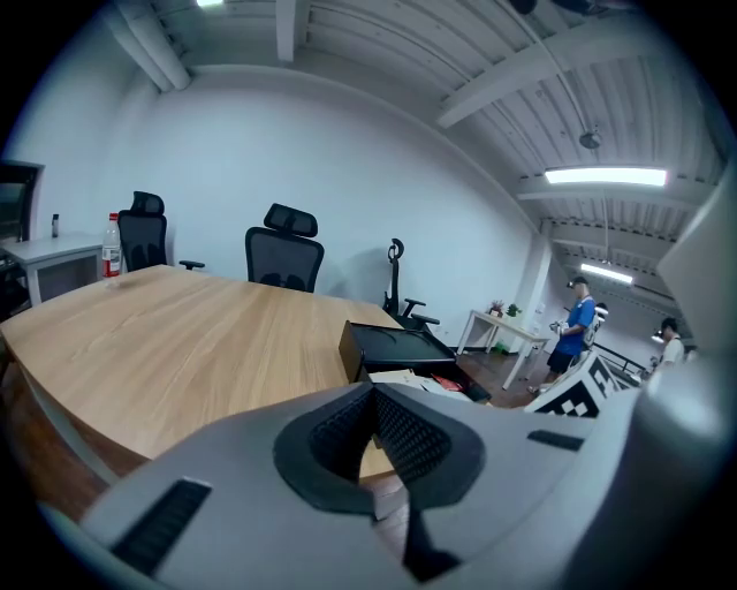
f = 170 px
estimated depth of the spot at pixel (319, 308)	0.69 m
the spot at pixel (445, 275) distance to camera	2.08 m
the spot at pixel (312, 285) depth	1.20 m
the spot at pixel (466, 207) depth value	1.92 m
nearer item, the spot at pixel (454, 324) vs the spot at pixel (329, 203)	the spot at pixel (329, 203)
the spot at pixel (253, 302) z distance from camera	0.54 m
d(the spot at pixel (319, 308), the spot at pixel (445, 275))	1.82 m
